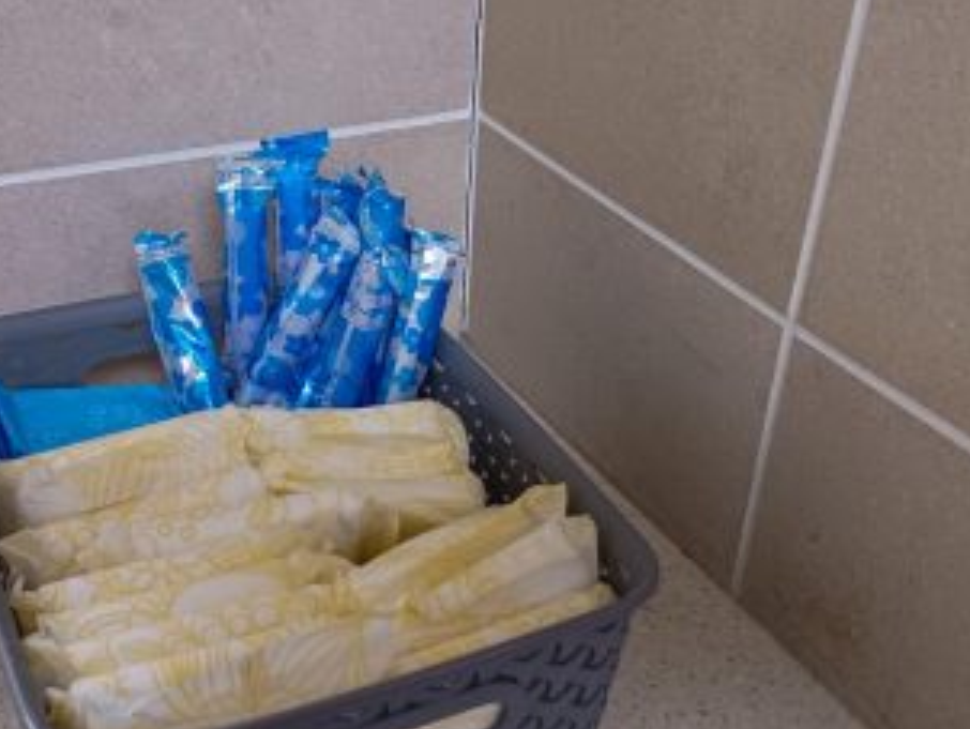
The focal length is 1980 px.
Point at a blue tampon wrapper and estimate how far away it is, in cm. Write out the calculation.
Position in the image: (245, 255)
Edge pixels: (239, 380), (248, 158)
Apparent size = sqrt((248 - 239)^2 + (380 - 158)^2) = 222 px
Real size: about 9.3 cm
Depth = focal length * real size / apparent size = 1980 * 9.3 / 222 = 82.9 cm
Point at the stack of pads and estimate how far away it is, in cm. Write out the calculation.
Position in the image: (271, 570)
Edge pixels: (14, 582), (592, 557)
Apparent size = sqrt((592 - 14)^2 + (582 - 557)^2) = 579 px
Real size: about 20.6 cm
Depth = focal length * real size / apparent size = 1980 * 20.6 / 579 = 70.4 cm
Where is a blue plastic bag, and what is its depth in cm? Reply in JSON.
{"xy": [59, 415], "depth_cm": 80.1}
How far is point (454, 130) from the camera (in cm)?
92.2
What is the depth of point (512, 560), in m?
0.686
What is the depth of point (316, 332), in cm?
82.3
